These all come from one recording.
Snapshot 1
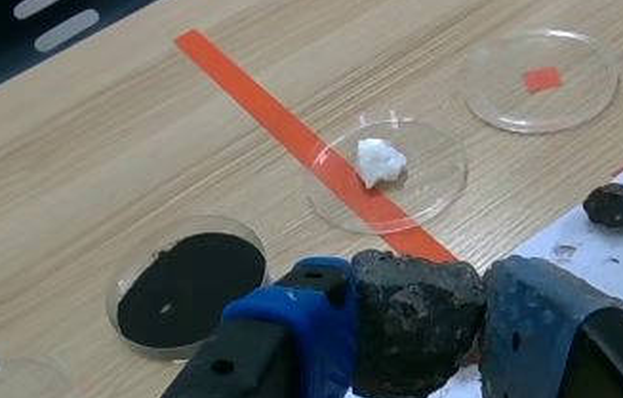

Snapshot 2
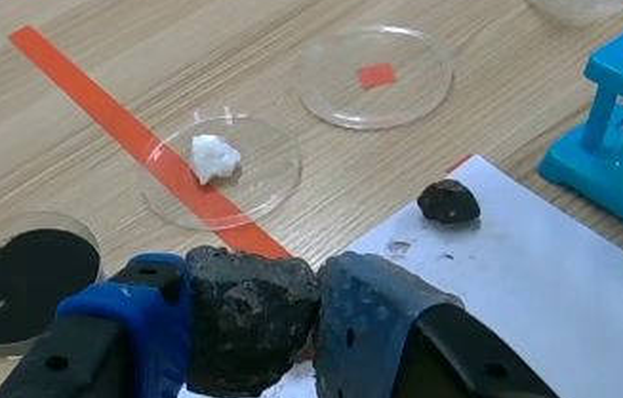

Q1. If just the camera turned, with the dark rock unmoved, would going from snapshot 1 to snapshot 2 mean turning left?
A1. no

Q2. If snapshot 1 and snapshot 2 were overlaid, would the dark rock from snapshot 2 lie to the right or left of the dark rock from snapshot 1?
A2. left

